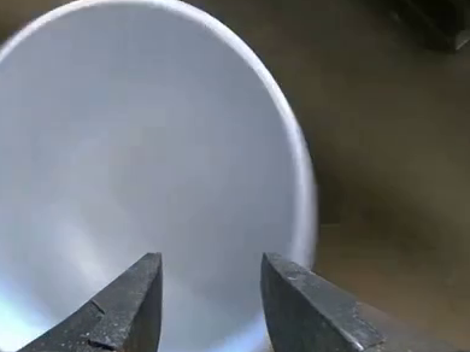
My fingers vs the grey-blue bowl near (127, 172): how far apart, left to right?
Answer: Should be 4.0 cm left.
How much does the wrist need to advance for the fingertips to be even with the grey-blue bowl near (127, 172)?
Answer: Looks like 10.1 cm.
